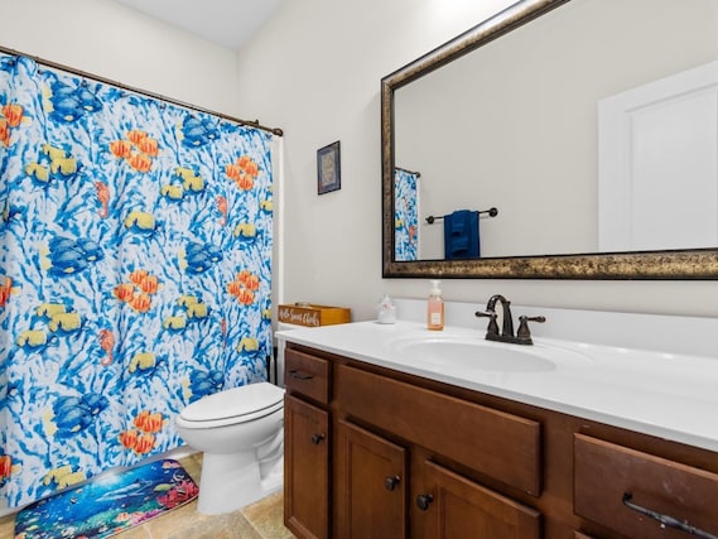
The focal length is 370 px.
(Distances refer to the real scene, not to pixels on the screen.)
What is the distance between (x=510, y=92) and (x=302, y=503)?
161cm

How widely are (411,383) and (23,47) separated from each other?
2.72 m

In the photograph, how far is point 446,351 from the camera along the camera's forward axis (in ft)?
3.93

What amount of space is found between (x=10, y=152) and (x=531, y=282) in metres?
2.14

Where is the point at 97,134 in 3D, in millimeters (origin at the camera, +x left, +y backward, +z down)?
(1254, -1809, -651)

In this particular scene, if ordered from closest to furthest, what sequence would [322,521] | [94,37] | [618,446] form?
[618,446]
[322,521]
[94,37]

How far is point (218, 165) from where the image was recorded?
217 centimetres

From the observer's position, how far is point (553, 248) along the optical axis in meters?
1.14

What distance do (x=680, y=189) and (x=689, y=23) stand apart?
0.42 metres

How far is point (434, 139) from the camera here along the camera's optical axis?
1.48 metres

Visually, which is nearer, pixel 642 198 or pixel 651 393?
pixel 651 393

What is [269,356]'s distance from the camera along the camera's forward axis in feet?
7.83

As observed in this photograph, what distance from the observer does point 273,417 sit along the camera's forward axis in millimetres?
1676

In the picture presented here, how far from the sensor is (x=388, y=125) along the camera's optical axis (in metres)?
1.65

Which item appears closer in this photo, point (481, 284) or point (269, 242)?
point (481, 284)

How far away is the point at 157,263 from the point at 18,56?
1.02 metres

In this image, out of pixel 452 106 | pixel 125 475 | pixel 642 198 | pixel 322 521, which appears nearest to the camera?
pixel 642 198

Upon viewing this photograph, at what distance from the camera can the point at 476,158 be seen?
1340 millimetres

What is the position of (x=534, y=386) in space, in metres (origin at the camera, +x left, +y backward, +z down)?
(-0.34, -0.69, 0.22)

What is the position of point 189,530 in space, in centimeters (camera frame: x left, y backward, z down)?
(68, -151, 106)

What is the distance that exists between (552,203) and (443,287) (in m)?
0.50

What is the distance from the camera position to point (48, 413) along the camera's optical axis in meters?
1.68

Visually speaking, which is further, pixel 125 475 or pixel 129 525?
pixel 125 475
